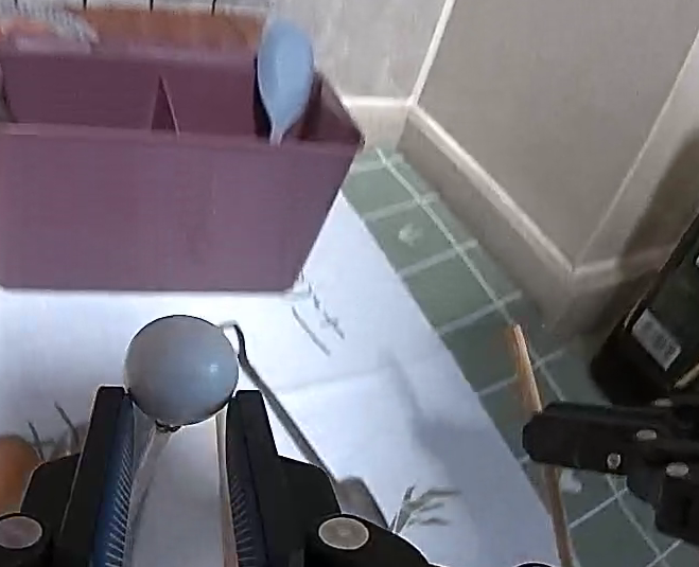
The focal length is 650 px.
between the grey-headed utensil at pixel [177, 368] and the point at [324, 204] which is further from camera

the point at [324, 204]

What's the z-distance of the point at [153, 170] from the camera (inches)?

11.1 in

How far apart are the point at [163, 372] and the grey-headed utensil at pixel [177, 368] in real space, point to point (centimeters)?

0.3 cm

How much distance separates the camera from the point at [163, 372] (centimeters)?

11.6 cm

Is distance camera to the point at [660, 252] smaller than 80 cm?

yes

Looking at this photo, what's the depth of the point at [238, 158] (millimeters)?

296 mm

